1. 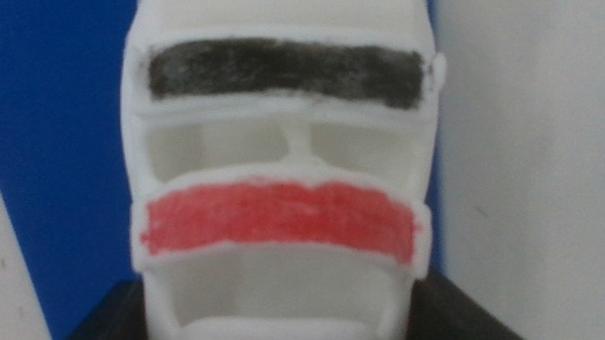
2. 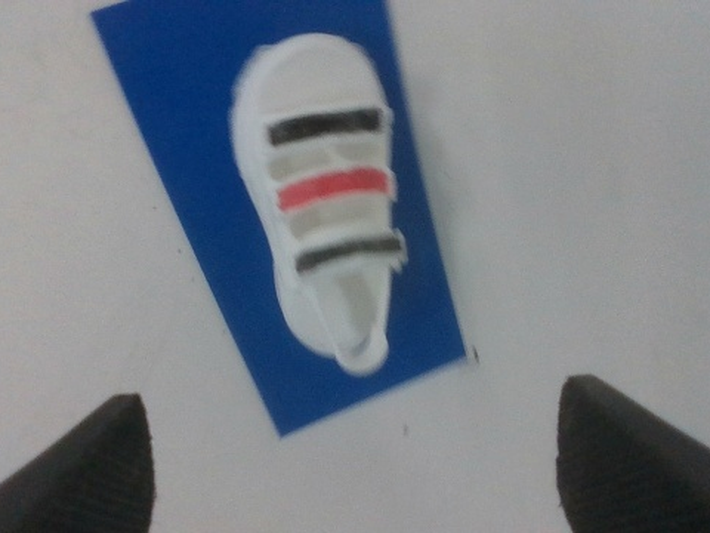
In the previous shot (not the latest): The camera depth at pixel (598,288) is 0.20 meters.
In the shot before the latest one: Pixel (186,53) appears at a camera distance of 0.09 meters.
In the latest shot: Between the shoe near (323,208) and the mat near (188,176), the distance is 0.06 meters.
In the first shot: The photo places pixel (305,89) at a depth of 0.09 meters.
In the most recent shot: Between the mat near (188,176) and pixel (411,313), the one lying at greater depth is pixel (411,313).
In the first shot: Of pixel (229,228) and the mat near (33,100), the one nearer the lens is pixel (229,228).
